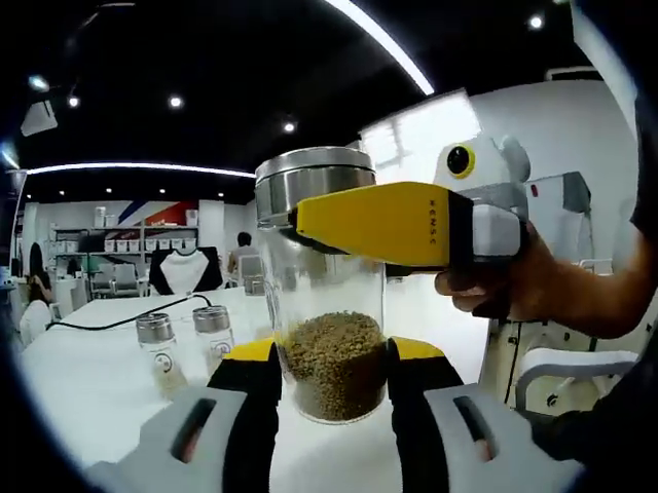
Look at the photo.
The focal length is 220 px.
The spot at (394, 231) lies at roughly 6.1 cm from the camera.
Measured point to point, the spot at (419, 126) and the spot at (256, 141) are 261.7 cm apart.
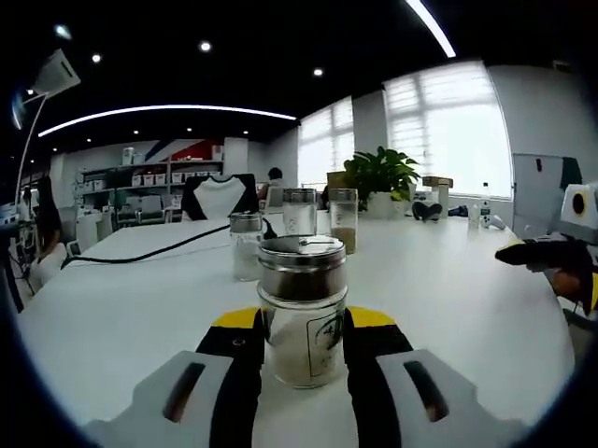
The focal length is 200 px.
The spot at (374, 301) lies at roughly 19.1 cm from the camera.
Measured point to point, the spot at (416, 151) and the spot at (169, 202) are 488.0 cm apart.
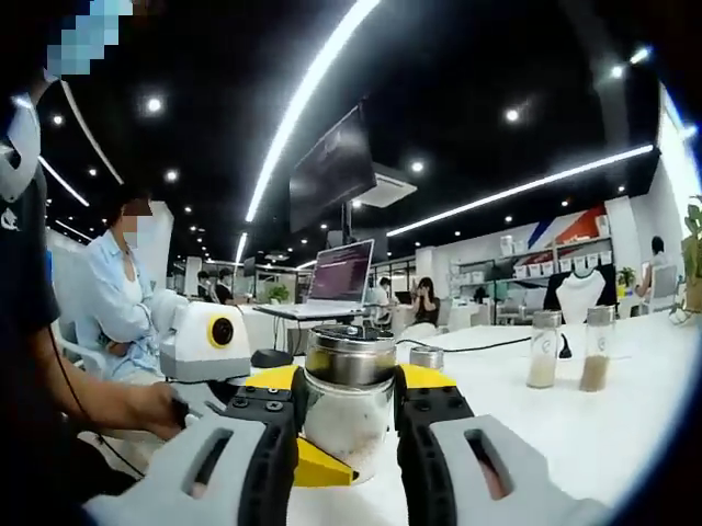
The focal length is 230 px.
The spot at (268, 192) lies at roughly 391.4 cm from the camera.
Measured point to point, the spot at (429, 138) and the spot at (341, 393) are 316.6 cm apart.
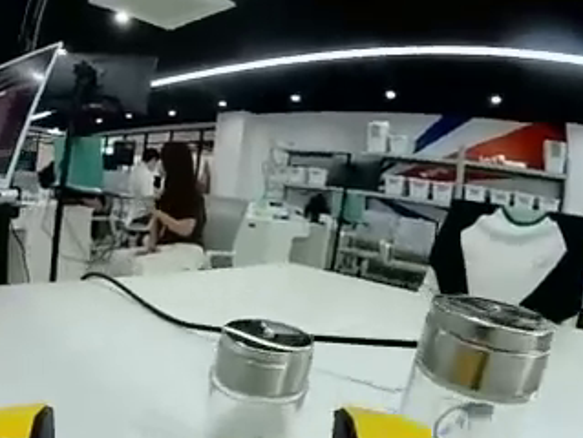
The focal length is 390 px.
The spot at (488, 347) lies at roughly 10.8 cm from the camera.
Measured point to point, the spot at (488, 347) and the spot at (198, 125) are 585.0 cm apart.
